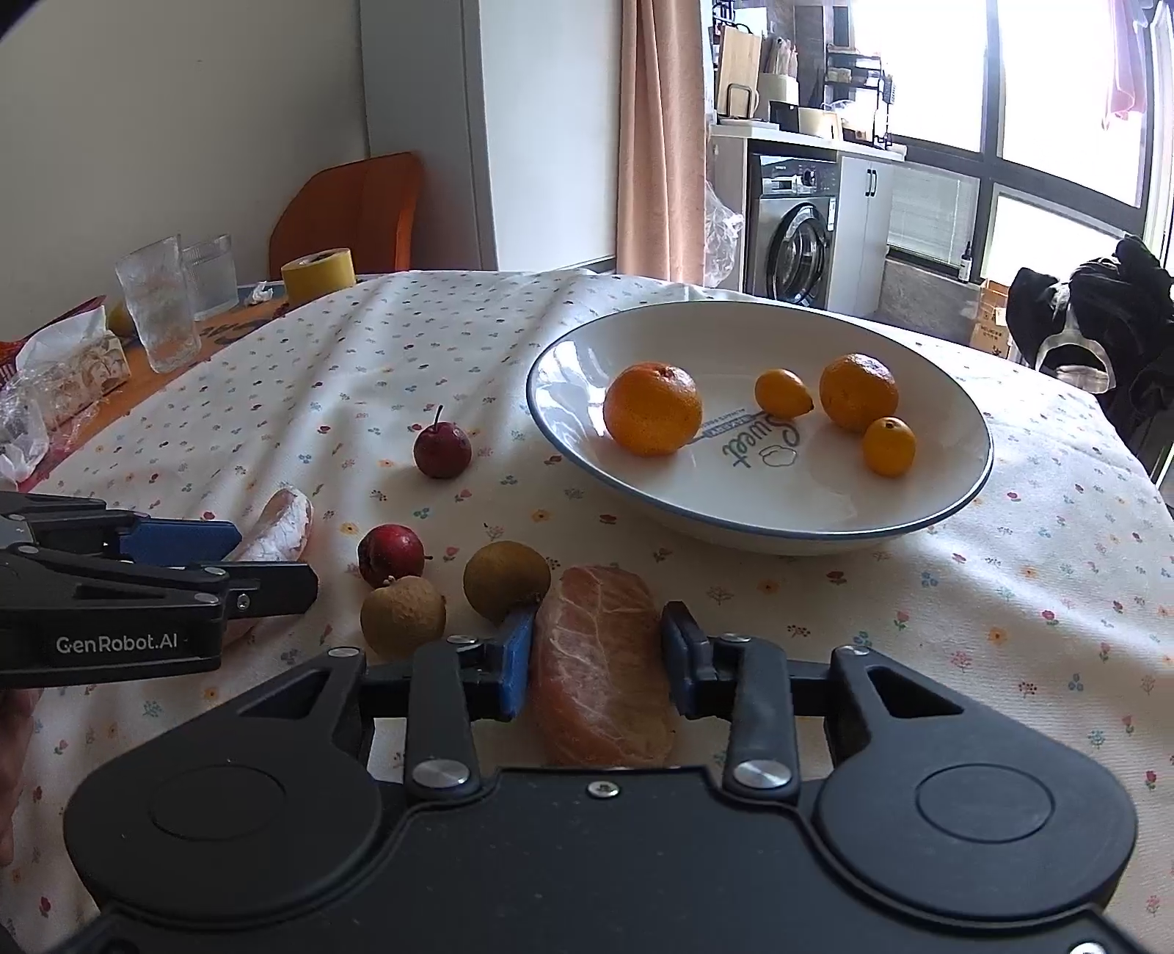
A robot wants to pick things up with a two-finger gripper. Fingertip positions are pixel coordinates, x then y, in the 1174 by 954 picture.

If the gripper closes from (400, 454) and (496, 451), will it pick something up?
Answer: Yes

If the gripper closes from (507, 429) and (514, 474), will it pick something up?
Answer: No

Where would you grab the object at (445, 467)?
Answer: [[409, 454], [485, 456]]

